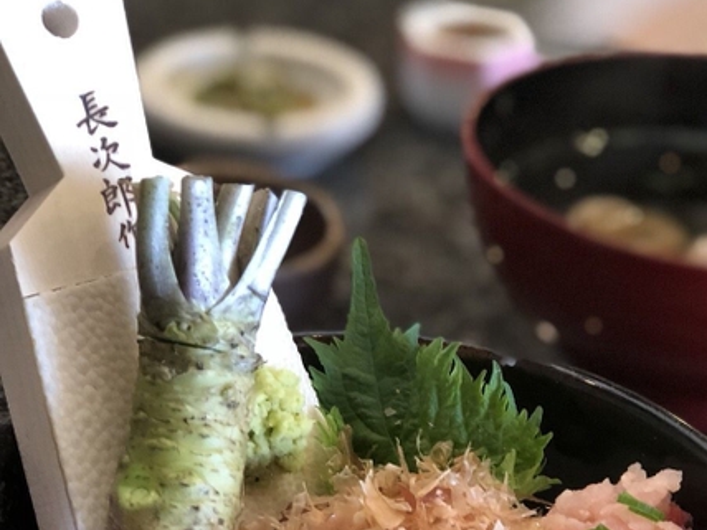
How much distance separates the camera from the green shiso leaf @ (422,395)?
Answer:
37 centimetres
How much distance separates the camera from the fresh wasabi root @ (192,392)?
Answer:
34 centimetres
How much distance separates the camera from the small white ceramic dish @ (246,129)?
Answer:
58 centimetres
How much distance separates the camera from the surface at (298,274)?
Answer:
47 centimetres
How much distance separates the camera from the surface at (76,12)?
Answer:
33 centimetres
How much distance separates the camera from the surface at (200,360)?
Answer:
34 centimetres
